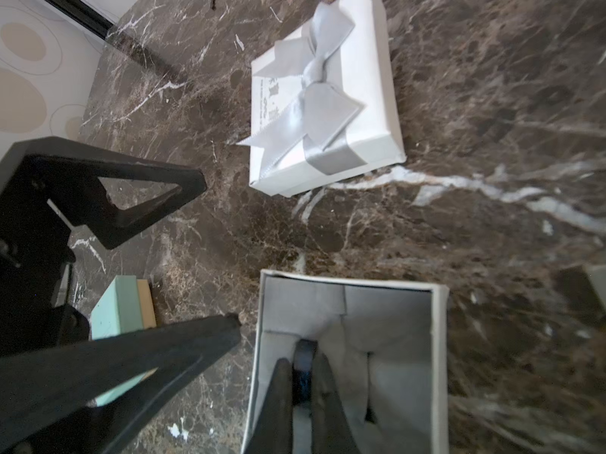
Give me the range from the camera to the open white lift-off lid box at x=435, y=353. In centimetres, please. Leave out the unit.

8.4

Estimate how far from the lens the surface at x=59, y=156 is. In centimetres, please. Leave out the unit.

12.6

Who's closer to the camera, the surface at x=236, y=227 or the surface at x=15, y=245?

surface at x=15, y=245

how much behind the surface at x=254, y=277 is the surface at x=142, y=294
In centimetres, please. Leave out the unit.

6.0

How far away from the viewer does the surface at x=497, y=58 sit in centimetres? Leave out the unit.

10.9

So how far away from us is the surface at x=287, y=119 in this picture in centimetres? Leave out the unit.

11.8

